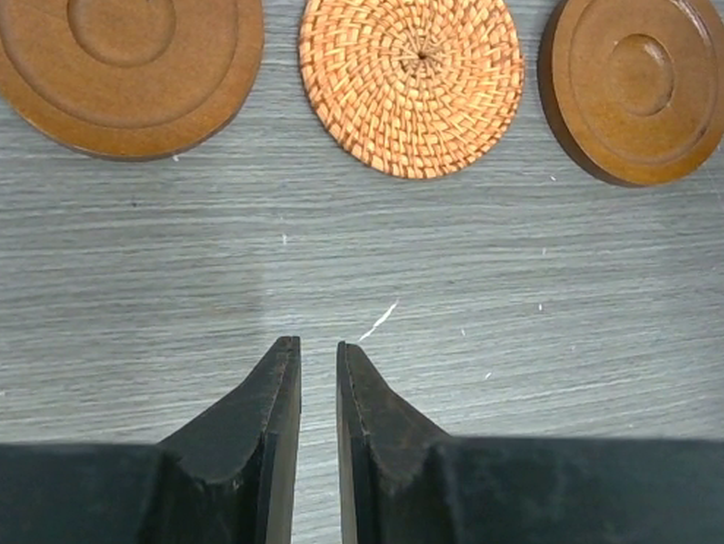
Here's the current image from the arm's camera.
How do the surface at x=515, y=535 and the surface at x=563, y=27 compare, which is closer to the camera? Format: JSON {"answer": "surface at x=515, y=535"}
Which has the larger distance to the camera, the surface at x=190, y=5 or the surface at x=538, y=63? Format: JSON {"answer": "surface at x=538, y=63"}
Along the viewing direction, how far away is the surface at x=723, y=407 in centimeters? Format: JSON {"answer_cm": 31.9}
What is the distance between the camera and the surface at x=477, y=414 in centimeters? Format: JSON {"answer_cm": 27.3}
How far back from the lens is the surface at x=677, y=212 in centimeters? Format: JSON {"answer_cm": 31.0}
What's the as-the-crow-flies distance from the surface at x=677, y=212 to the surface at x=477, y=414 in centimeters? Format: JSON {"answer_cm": 15.2}
